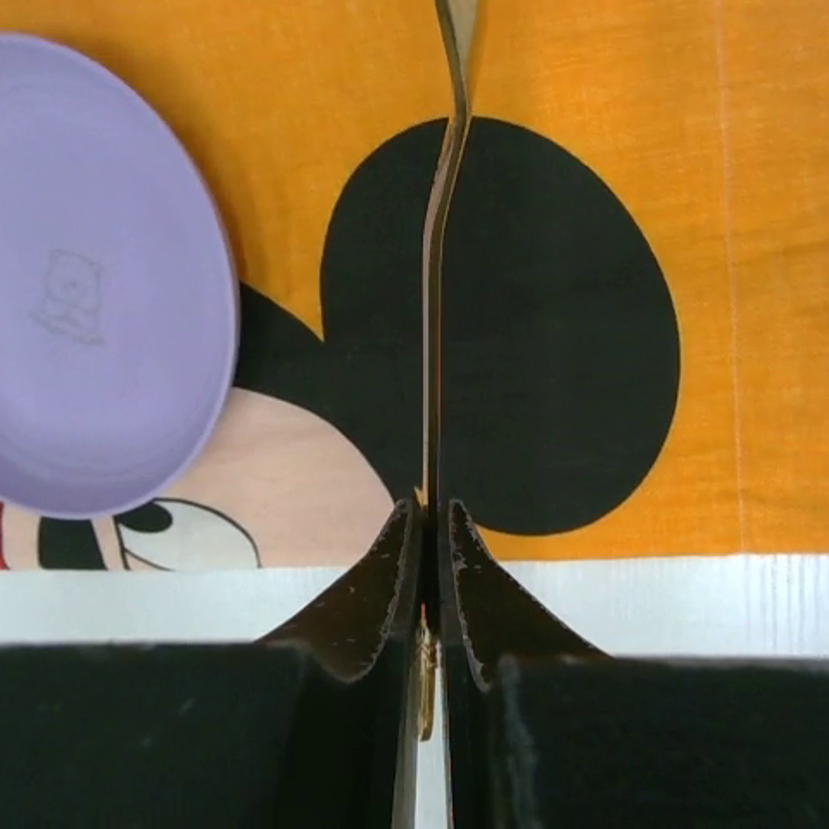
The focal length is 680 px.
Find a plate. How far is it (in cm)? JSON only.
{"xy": [54, 277], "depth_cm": 30.4}
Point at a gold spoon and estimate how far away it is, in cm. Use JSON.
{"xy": [437, 277], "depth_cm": 26.2}
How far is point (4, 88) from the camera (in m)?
0.277
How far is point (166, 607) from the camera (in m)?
0.337
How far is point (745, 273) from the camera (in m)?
0.234
